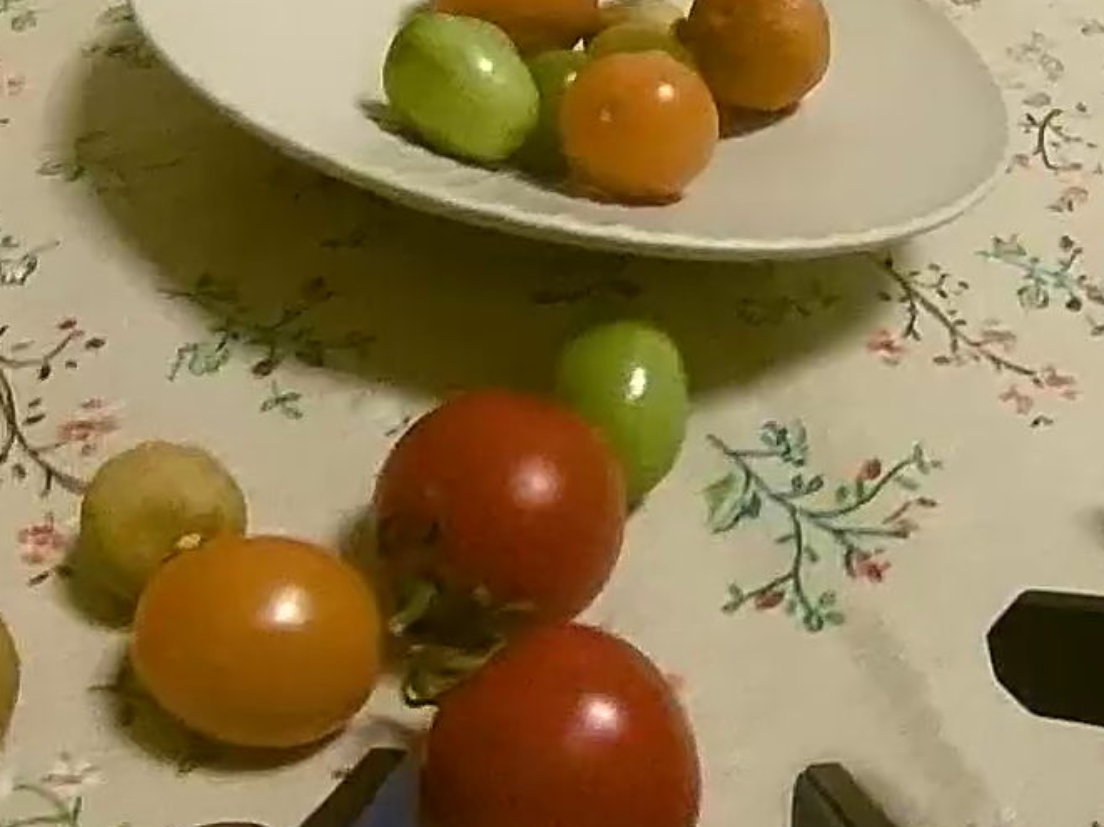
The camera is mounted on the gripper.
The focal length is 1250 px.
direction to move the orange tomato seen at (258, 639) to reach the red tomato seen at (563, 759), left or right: right
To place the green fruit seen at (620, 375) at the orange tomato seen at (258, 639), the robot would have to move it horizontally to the left in the image.
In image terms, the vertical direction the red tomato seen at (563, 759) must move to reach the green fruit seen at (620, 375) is up.
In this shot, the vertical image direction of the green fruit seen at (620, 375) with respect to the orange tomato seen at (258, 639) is up.
